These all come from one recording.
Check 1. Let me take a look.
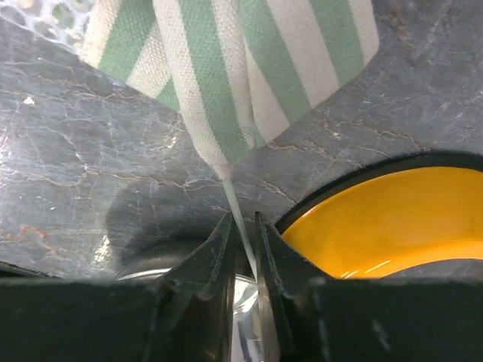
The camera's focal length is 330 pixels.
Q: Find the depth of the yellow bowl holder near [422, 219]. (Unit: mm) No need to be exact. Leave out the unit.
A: 174
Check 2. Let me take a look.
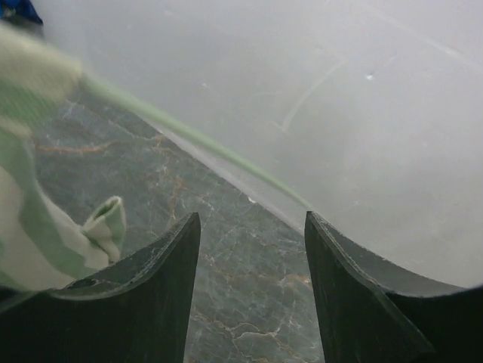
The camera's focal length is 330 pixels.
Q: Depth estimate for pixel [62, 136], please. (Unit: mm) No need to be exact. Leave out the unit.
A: 391
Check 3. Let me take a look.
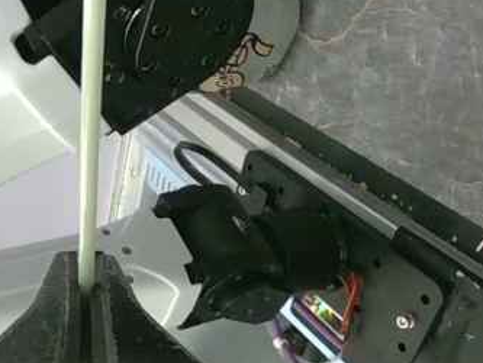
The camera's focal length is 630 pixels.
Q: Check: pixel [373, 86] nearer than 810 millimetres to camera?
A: yes
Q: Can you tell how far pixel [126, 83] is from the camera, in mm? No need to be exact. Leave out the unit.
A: 207
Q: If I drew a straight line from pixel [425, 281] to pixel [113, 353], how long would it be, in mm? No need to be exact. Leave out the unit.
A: 366
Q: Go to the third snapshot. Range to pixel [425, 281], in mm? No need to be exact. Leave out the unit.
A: 425
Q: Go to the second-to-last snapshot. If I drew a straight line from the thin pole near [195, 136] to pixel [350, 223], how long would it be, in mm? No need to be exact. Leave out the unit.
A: 205
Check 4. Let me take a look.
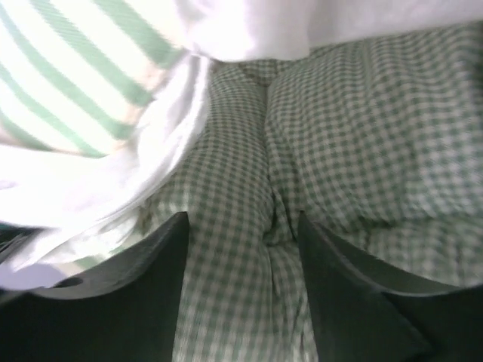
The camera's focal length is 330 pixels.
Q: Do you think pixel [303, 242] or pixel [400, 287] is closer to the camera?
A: pixel [400, 287]
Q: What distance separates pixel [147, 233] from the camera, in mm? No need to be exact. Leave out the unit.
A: 151
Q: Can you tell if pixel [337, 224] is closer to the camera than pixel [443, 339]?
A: no
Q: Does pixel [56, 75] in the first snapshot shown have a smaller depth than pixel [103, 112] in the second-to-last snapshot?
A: yes
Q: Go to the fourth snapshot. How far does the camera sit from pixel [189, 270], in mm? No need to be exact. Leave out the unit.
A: 144
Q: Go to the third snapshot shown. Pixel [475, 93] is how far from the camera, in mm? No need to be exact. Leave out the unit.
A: 400
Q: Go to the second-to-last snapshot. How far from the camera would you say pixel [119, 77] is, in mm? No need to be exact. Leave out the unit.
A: 204
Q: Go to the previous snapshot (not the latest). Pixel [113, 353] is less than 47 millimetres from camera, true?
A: no
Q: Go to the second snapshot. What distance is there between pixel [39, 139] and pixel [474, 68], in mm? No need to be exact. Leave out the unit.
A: 421
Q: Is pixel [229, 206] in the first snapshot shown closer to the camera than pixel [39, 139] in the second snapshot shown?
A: yes
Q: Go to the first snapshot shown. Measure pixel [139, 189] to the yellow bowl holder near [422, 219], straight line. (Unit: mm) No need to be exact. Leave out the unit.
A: 157
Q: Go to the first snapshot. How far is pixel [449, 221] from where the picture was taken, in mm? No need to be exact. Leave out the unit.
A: 172
